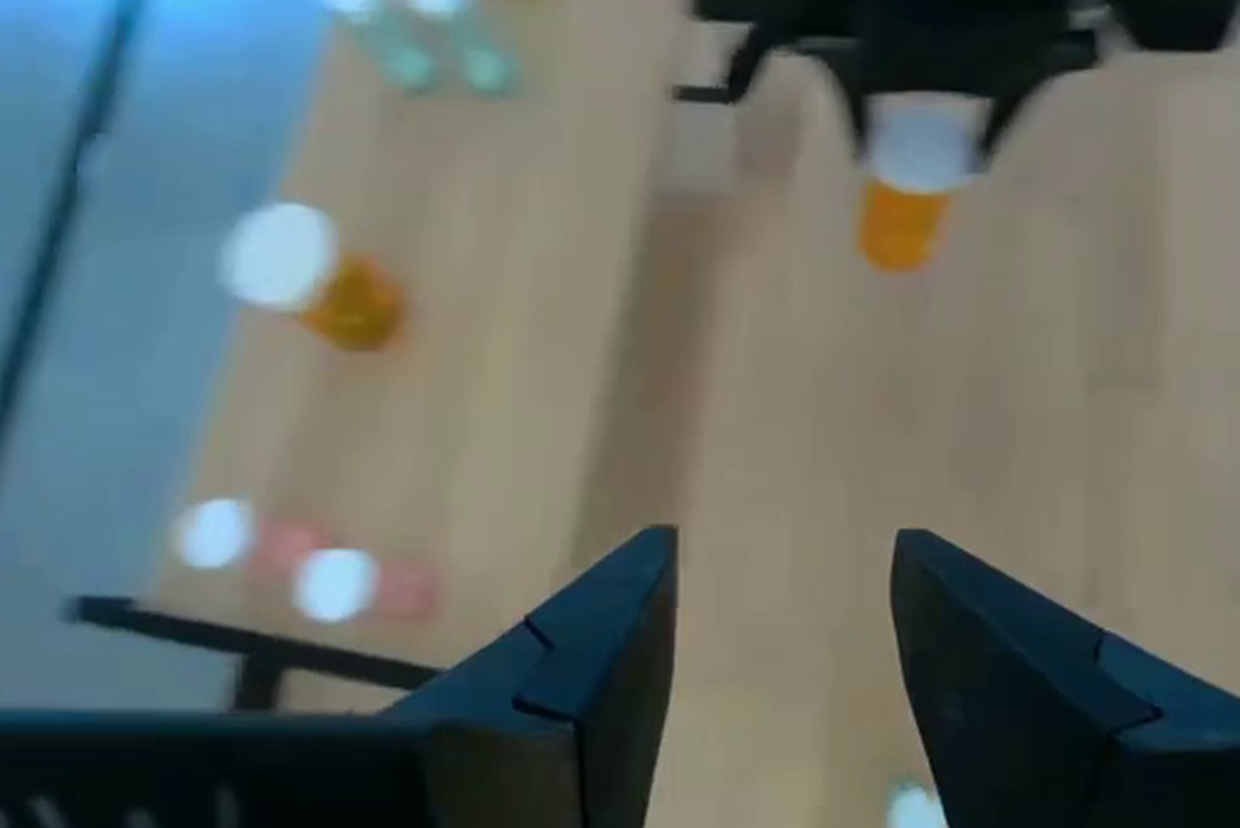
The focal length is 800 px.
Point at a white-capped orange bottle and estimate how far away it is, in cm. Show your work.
Location: (920, 147)
Edges: (869, 179), (957, 190)
Size in pixels = √((957 − 869)² + (190 − 179)²) = 89 px
True size ≈ 3.7 cm
Distance from the camera = focal length × true size ÷ size in pixels = 800 × 3.7 ÷ 89 = 33.3 cm
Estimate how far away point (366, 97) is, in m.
0.42
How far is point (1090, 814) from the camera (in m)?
0.06
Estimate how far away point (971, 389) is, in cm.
49.1
